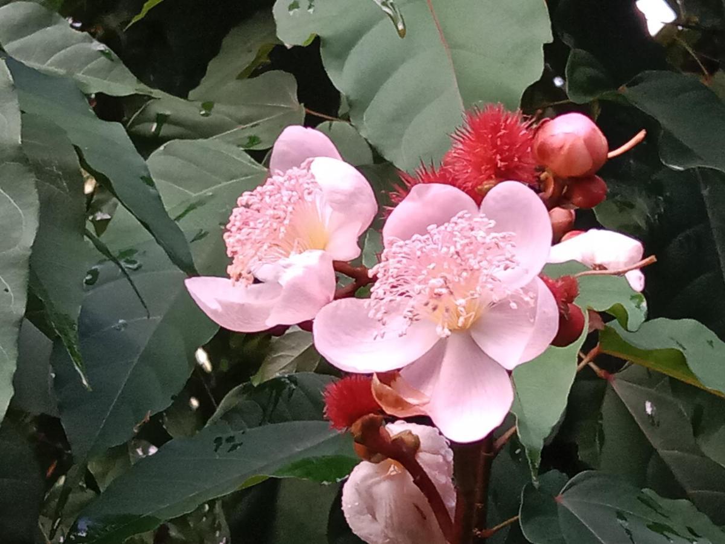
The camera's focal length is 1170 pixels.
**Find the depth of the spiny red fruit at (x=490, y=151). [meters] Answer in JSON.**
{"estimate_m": 0.240}

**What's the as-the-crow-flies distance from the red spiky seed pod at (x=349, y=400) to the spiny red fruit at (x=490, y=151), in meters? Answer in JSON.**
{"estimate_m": 0.059}

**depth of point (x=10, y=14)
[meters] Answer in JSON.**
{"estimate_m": 0.341}

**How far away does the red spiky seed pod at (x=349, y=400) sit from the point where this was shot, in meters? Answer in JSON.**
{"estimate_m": 0.239}

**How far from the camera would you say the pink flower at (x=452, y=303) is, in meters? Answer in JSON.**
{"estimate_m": 0.234}

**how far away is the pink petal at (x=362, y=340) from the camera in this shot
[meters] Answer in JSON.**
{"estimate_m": 0.235}

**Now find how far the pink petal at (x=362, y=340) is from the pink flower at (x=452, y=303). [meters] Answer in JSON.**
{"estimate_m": 0.020}

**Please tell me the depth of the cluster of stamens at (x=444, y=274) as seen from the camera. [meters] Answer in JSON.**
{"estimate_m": 0.234}

